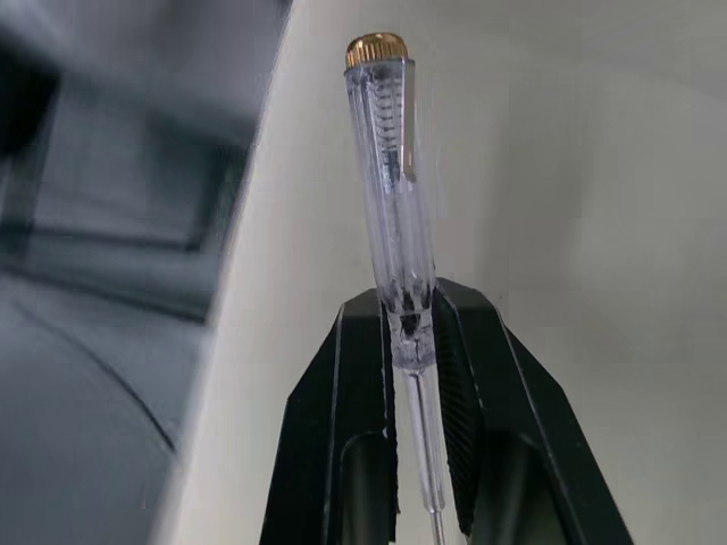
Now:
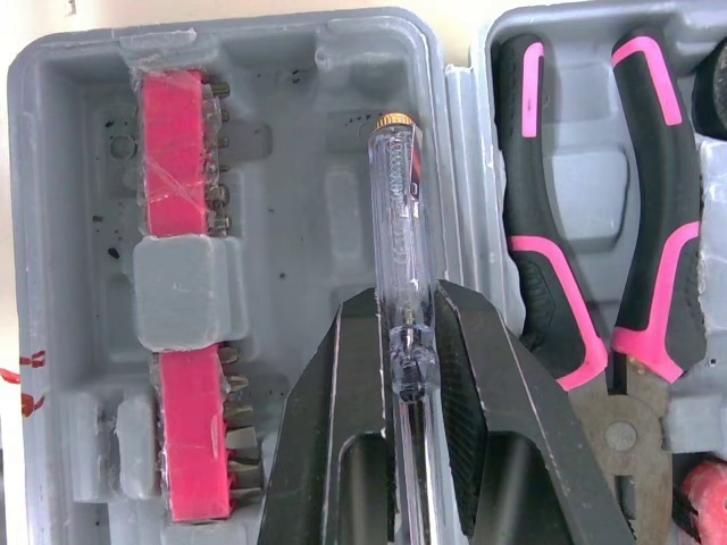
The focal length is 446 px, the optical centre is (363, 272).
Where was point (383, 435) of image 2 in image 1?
on the gripper
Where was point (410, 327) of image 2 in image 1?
moved
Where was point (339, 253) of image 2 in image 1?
out of view
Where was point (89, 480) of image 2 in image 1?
out of view
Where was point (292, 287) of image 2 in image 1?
out of view
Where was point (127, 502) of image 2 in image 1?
out of view
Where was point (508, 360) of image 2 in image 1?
on the gripper
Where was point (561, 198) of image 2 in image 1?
out of view
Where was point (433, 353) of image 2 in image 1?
moved
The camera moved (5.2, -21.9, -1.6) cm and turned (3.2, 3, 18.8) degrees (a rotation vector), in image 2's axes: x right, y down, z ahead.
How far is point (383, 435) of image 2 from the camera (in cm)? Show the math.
Match in image 1: it moves with the camera, so can't triangulate
Depth by eye ≈ 5.8 cm
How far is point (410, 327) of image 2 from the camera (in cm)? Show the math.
Match in image 1: it moved, so can't triangulate
Depth by eye ≈ 9.2 cm
